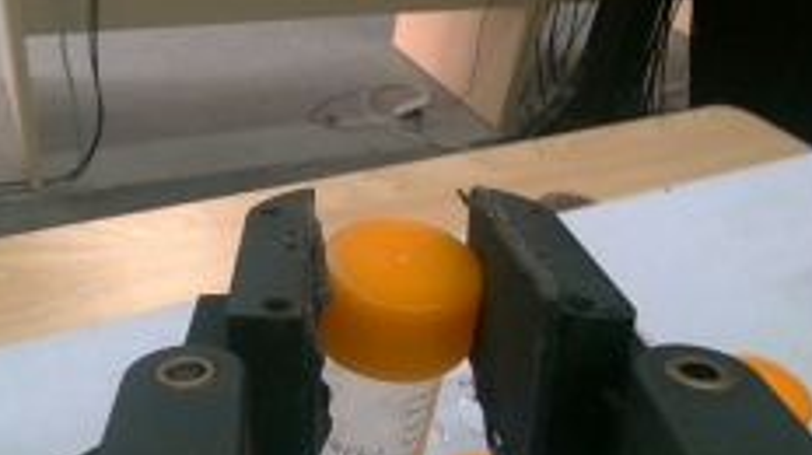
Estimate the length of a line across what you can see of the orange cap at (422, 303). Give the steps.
Real size: about 1.8 cm
Opposite edges: (333, 295), (476, 308)
Size in the image = sqrt((476 - 333)^2 + (308 - 295)^2) = 144 px
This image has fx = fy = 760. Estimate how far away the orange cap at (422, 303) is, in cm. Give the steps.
Distance = focal length * real size / size in the image = 760 * 1.8 / 144 = 9.5 cm
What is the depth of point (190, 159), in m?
1.720
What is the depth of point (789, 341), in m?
0.361
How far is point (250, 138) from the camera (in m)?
1.826
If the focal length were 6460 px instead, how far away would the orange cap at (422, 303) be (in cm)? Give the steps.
Distance = focal length * real size / size in the image = 6460 * 1.8 / 144 = 80.8 cm
